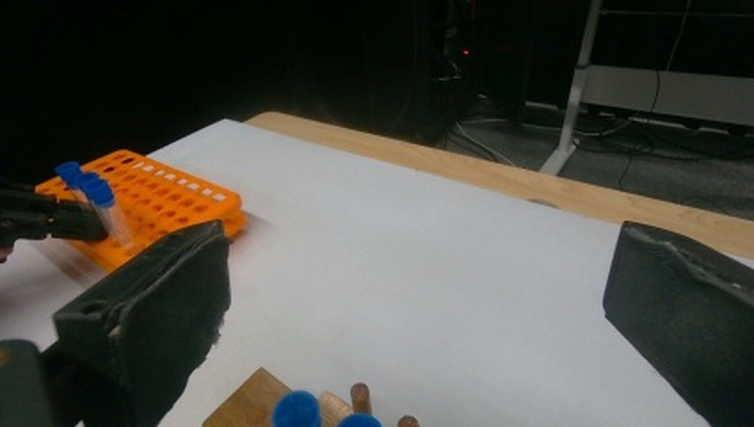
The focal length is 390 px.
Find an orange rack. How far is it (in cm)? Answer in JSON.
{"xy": [168, 200], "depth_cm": 40.1}
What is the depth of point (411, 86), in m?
1.575
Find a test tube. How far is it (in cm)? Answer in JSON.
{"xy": [98, 191], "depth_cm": 28.8}
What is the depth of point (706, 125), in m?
1.732
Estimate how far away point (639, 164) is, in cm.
160.3
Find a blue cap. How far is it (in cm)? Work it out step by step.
Location: (297, 408)
Edges: (274, 408), (319, 408)
Size in the image = 319 − 274 = 45 px
True size ≈ 1.5 cm
Distance = focal length × true size / size in the image = 390 × 1.5 / 45 = 13.0 cm
